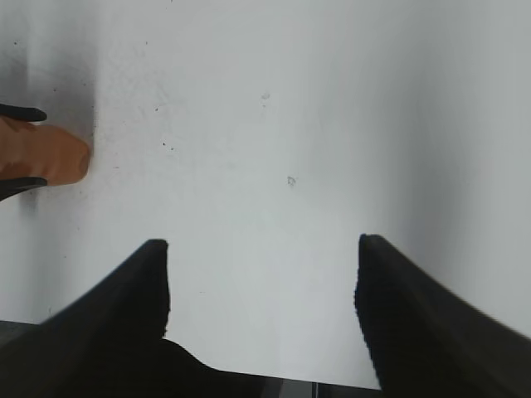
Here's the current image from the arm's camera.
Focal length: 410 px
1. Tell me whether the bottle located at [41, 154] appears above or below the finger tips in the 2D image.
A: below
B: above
B
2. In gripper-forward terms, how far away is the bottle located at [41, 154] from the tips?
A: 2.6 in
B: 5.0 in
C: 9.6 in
C
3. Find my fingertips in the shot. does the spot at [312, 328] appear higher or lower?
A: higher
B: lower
B
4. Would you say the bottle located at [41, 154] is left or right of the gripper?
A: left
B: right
A
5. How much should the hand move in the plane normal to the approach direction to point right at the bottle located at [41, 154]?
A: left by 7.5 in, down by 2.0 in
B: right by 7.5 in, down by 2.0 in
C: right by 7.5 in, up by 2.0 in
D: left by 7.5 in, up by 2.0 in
A
